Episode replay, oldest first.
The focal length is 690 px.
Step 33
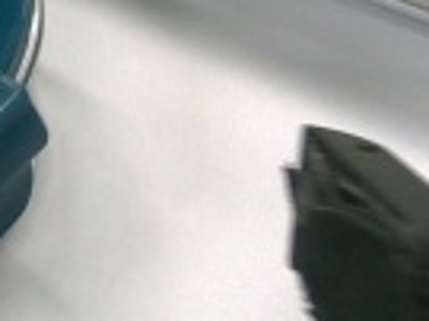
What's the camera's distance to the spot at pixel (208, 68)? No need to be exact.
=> Looking through the camera, the spot at pixel (208, 68) is about 0.24 metres away.
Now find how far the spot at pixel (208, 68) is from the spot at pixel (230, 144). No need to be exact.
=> In the real scene, the spot at pixel (230, 144) and the spot at pixel (208, 68) are separated by 0.03 metres, point to point.
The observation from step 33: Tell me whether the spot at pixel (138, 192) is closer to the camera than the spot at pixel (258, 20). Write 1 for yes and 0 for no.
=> 1
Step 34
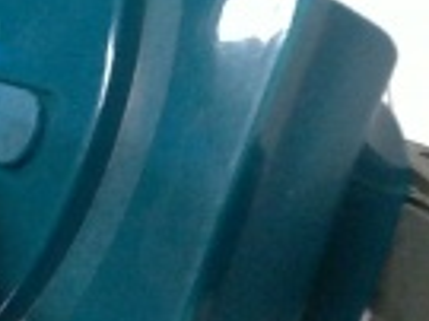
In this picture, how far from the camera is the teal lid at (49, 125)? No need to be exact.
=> From the lens, the teal lid at (49, 125) is about 0.09 metres away.
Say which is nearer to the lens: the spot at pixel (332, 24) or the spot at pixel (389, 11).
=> When the spot at pixel (332, 24) and the spot at pixel (389, 11) are compared by distance to the camera, the closer is the spot at pixel (332, 24).
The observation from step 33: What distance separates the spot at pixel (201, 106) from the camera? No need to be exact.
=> In camera coordinates, the spot at pixel (201, 106) has a depth of 0.23 metres.
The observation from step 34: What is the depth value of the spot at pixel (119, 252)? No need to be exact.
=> In camera coordinates, the spot at pixel (119, 252) has a depth of 0.08 metres.
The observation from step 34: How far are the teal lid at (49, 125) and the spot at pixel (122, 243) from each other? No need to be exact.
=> The actual distance between the teal lid at (49, 125) and the spot at pixel (122, 243) is close to 0.02 metres.
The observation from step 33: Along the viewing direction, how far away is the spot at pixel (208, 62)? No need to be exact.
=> The photo places the spot at pixel (208, 62) at a depth of 0.24 metres.
